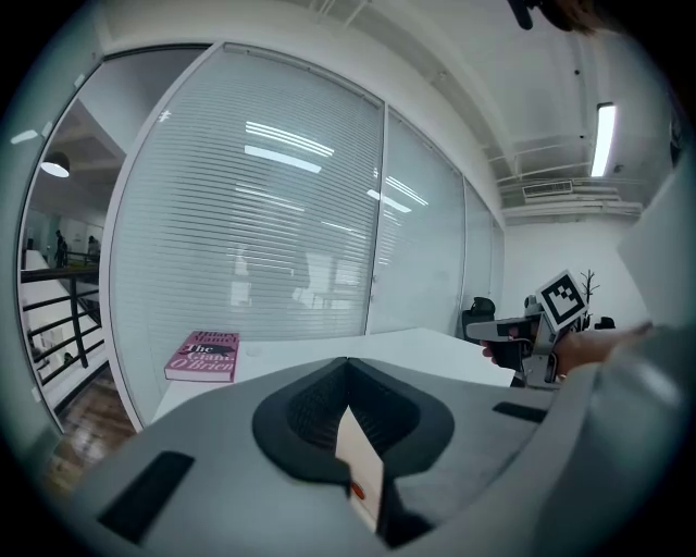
Of the point at x=439, y=233 and the point at x=487, y=176, the camera is closer to the point at x=439, y=233.
Of the point at x=426, y=240 and the point at x=432, y=349, the camera is closer to the point at x=432, y=349.
Of the point at x=299, y=234 and the point at x=223, y=255, the camera is closer to the point at x=223, y=255.
From the lens, the point at x=324, y=342 is about 641 millimeters away.
The actual distance between the point at x=432, y=349 and the point at x=223, y=255 is close to 907 millimeters.
